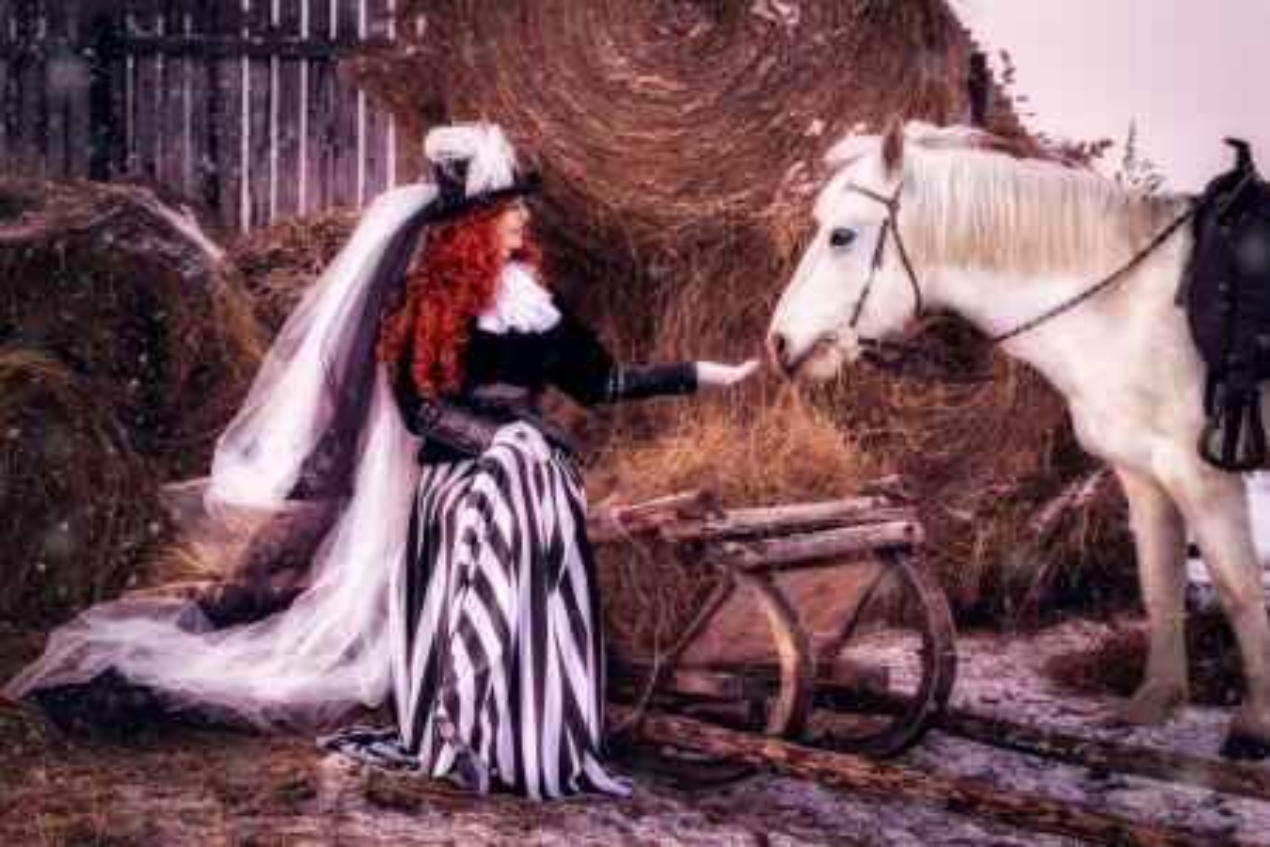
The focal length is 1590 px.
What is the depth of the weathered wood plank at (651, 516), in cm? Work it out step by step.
Edges: (587, 529), (715, 504)
Actual span ≈ 34.1 cm
Apparent span = √((715 - 587)² + (529 - 504)²) = 130 px
Distance = focal length · actual span / apparent span = 1590 · 34.1 / 130 = 417.1 cm
